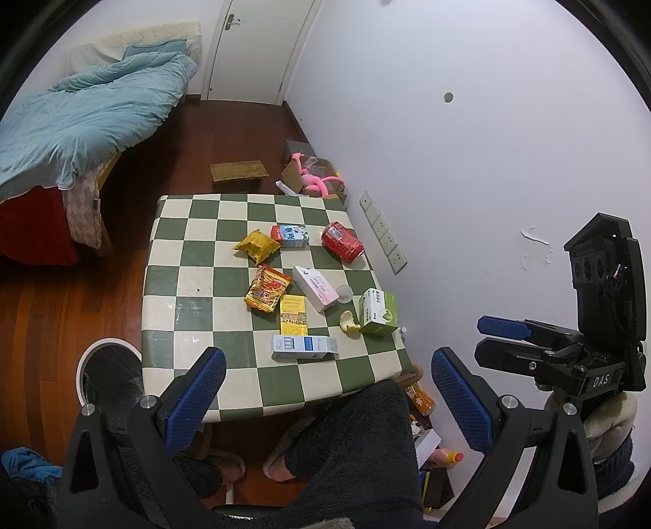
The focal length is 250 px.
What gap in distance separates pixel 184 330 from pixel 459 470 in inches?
41.81

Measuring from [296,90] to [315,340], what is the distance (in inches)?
96.43

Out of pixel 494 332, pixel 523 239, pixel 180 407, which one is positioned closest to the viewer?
pixel 180 407

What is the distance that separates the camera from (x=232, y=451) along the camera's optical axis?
61.2 centimetres

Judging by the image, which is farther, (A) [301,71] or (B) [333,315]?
(A) [301,71]

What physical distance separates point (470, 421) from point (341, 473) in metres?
0.369

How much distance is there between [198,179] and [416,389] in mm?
1520

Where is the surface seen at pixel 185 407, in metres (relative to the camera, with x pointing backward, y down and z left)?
(-0.067, 0.045, 0.049)

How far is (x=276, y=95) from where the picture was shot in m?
2.167

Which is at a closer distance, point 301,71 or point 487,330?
point 487,330

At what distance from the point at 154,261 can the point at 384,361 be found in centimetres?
55.3

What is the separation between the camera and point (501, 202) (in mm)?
574

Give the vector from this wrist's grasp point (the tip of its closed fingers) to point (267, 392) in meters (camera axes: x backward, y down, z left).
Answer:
(-0.270, 0.172, 0.106)

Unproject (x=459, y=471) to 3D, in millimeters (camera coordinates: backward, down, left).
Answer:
(-658, 775, -519)

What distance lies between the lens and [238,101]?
207.2 cm

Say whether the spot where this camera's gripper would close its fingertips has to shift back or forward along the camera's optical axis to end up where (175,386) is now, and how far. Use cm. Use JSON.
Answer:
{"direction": "back", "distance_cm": 5.7}

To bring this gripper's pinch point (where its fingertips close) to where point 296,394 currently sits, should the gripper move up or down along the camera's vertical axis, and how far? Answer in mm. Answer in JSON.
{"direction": "down", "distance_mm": 180}

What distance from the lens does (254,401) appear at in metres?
0.383

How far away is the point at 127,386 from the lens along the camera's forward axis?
1.770ft

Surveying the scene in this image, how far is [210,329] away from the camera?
425 millimetres

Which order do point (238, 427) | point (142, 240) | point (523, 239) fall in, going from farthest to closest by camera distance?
point (142, 240) → point (238, 427) → point (523, 239)

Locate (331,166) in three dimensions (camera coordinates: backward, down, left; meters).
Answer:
(-1.383, -0.650, -0.021)

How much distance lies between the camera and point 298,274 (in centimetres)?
53.6

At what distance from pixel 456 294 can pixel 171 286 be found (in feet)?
2.669

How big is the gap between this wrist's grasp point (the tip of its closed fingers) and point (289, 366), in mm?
348

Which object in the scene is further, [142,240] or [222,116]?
[222,116]

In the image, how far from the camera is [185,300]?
43.6 cm
